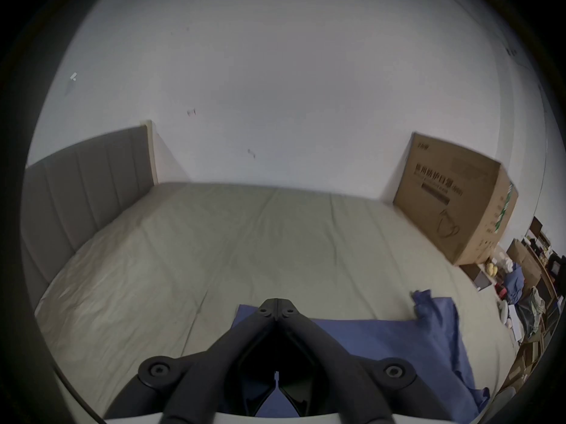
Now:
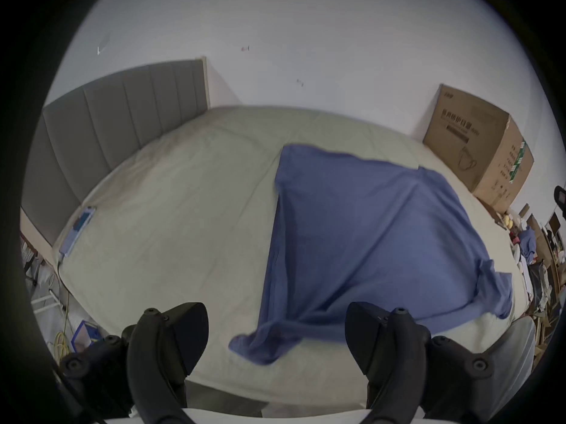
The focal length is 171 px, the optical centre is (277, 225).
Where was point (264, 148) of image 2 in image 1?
[182, 299]
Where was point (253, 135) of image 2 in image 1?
[176, 263]
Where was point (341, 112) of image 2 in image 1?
[300, 185]
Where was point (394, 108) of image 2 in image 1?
[362, 172]
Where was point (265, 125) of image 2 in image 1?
[197, 233]
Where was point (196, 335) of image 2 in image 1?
on the gripper
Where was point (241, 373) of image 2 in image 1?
out of view
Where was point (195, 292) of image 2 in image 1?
out of view
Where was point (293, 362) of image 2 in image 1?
out of view
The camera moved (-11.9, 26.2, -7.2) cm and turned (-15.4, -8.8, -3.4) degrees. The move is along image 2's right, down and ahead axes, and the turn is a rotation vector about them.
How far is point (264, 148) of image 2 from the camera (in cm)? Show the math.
In image 1: (182, 299)
Lens distortion: too large to triangulate
Estimated depth ≈ 43.1 cm
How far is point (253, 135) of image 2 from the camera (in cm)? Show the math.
In image 1: (176, 263)
Lens distortion: too large to triangulate
Estimated depth ≈ 49.5 cm
